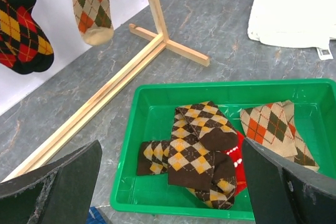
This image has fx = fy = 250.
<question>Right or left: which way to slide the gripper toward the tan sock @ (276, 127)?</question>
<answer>right</answer>
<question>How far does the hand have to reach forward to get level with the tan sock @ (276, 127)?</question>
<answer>about 0.177m</answer>
